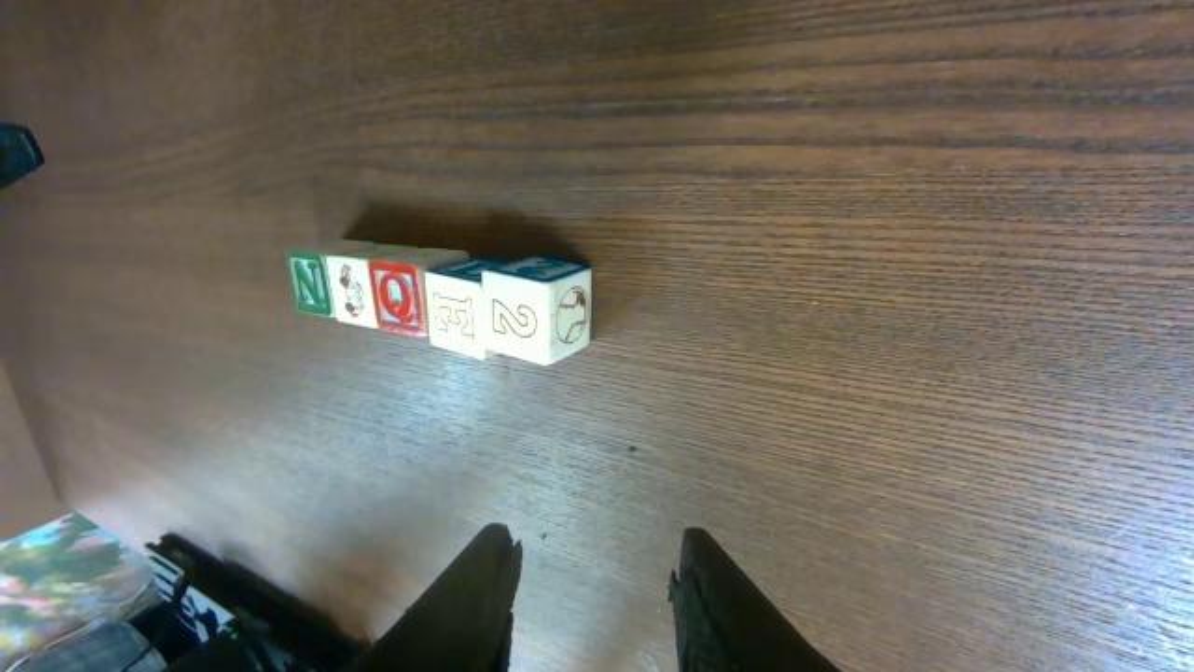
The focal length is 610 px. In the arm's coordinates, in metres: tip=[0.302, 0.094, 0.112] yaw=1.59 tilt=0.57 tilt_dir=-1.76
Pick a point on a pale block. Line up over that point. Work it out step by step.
Pale block: pixel (536, 288)
Spot straight below the gripper: (798, 343)
Offset right in the image ≈ -0.082 m
Offset up in the image ≈ 0.014 m
Image right, in the arm's axes = (cos(yaw), sin(yaw)) = (cos(1.59), sin(1.59)) = (-0.019, 1.000)
Image up, in the arm's axes = (-sin(yaw), cos(yaw)) = (-1.000, -0.019)
Move = offset right × image right + offset up × image up = -0.082 × (-0.019, 1.000) + 0.014 × (-1.000, -0.019) = (-0.012, -0.082) m
New position = tip + move = (0.302, 0.094) + (-0.012, -0.082) = (0.290, 0.012) m
Length of the move = √((-0.012)² + (-0.082)²) = 0.083 m
Lined up already (within 0.02 m)? 0.083 ≥ 0.02, so no
